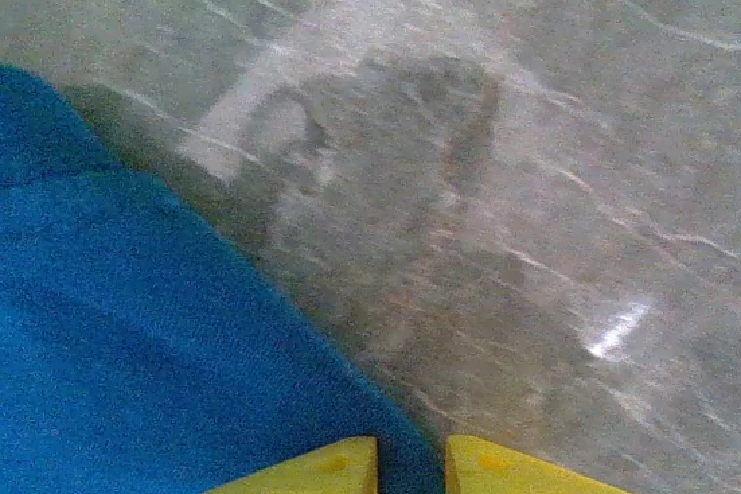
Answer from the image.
- My fingers need to get to the point at pixel (112, 389). Left or right, up or down, forward or back, by how much each?
- Left 51mm; up 15mm; forward 1mm.
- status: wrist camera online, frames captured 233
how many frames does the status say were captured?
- the status says 233 frames were captured.
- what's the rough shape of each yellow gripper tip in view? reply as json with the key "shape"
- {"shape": "wedge"}
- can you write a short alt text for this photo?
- a blurry view of blue fabric on a grey veined surface, with two yellow gripper tips at the bottom edge.
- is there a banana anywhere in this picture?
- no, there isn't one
